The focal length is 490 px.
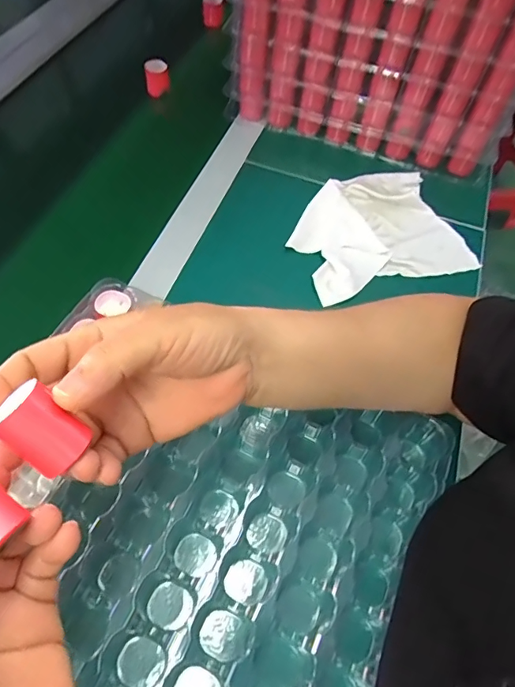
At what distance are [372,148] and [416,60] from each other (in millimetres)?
114

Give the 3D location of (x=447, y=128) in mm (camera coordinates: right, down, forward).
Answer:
(214, -242, 553)

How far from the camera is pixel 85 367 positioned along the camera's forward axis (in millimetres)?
221

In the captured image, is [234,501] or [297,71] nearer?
[234,501]

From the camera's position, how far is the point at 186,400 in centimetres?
28.1

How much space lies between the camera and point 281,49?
1.773ft

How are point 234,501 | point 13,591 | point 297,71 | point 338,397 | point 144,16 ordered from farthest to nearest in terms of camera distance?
point 144,16 > point 297,71 > point 234,501 > point 338,397 > point 13,591

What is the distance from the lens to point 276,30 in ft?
1.74

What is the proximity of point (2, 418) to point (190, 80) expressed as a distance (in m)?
0.55

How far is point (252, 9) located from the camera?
521mm

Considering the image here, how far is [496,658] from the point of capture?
0.707ft

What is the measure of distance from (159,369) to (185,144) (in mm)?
550

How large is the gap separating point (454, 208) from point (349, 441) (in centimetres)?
33.2

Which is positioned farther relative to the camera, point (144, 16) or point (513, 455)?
point (144, 16)

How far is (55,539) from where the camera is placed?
0.22m

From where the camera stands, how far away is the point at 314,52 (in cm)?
52.8

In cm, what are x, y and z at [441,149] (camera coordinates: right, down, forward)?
(22.1, -23.2, 58.9)

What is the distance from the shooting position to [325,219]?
0.52 m

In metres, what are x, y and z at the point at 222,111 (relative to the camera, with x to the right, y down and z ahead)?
(-0.045, -0.296, 0.627)

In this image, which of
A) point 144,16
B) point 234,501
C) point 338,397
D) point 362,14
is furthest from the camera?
point 144,16

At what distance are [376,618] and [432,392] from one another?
16.2 centimetres

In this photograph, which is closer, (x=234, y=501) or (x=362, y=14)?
(x=234, y=501)

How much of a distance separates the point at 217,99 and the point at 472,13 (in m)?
0.29
